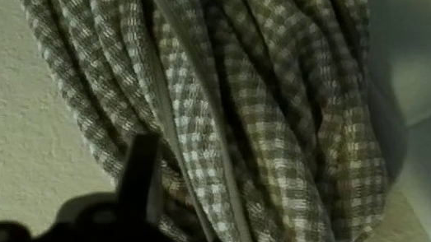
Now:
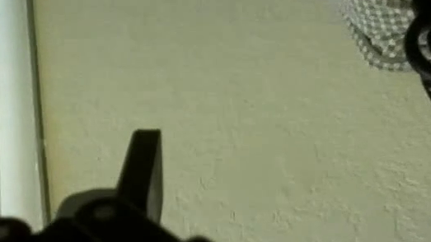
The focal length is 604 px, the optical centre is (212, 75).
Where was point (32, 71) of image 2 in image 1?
out of view
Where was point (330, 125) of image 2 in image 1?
out of view
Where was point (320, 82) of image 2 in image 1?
out of view
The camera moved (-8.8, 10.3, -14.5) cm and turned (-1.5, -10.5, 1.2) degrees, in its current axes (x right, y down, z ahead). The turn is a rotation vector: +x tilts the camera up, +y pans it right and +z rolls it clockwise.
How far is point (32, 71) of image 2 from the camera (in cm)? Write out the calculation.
Match in image 1: out of view, so can't triangulate
Depth ≈ 64.3 cm
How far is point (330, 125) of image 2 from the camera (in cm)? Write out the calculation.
Match in image 1: out of view, so can't triangulate
Depth ≈ 50.0 cm
